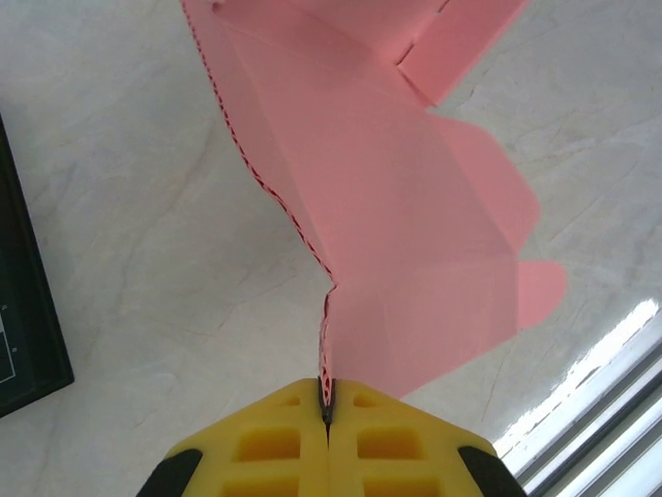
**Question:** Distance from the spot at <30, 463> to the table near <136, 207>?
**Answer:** 248mm

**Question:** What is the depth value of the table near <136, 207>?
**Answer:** 398mm

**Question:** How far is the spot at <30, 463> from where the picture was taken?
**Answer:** 360mm

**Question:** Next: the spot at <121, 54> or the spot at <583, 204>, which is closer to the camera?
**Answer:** the spot at <583, 204>

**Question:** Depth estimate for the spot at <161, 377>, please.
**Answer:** 360mm

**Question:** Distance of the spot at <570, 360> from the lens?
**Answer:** 316mm

